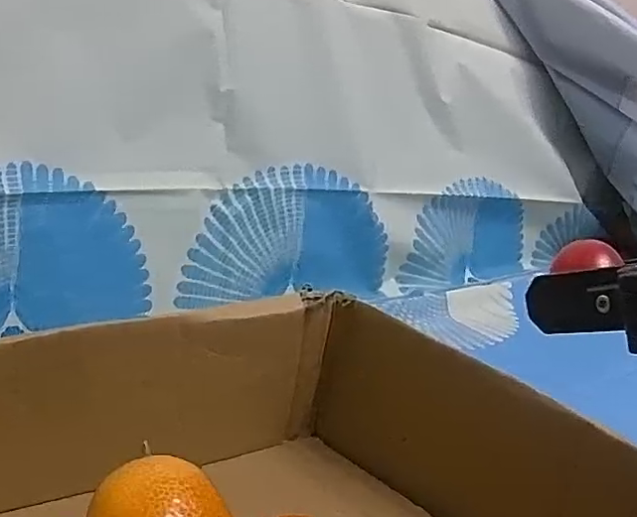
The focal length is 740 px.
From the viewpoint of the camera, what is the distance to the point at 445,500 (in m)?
0.41

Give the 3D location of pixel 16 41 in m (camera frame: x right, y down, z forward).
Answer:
(-0.245, -0.192, 0.573)

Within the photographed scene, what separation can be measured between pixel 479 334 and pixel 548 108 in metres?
0.45

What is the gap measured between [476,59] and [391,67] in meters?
0.17

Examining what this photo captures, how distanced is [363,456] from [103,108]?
38.0 centimetres

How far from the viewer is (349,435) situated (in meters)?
0.47

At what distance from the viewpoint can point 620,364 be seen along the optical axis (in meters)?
0.76

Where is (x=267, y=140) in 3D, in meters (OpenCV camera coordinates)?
(-0.049, -0.120, 0.748)

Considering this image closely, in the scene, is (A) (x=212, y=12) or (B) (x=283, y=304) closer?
(B) (x=283, y=304)

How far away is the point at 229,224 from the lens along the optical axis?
72.4cm

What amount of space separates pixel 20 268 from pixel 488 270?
25.19 inches

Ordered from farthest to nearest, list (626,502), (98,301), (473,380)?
(98,301) → (473,380) → (626,502)

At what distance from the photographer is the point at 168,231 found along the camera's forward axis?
26.89 inches

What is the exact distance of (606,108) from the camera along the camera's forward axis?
1.04 m

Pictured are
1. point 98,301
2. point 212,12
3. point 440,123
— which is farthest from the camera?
point 440,123

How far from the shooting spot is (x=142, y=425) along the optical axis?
40.7 centimetres

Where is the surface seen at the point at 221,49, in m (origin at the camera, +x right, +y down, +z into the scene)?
(-0.089, -0.208, 0.710)

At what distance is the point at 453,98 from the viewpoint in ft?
3.05

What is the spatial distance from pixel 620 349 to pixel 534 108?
0.39 metres

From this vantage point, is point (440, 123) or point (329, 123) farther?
point (440, 123)

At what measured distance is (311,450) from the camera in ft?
1.56

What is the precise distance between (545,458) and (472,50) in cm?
71.3

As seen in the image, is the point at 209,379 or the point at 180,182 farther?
the point at 180,182
